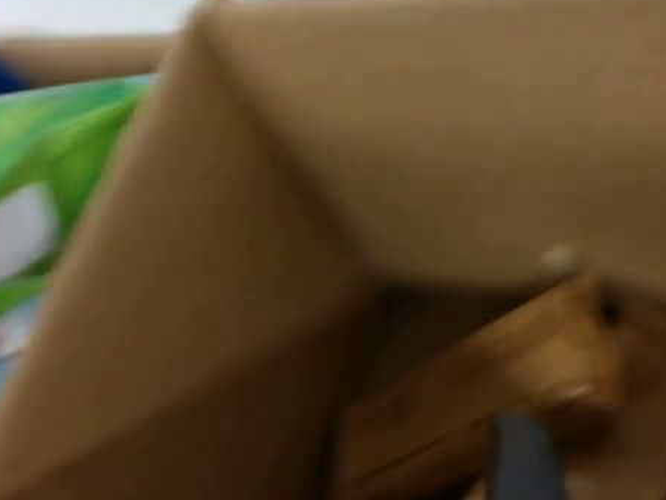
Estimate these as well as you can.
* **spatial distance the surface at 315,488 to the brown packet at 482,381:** 8.1cm
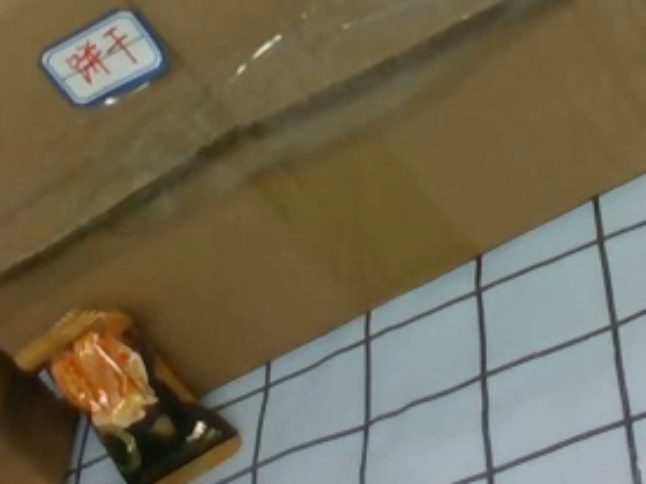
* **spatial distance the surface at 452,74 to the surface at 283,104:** 5.6cm
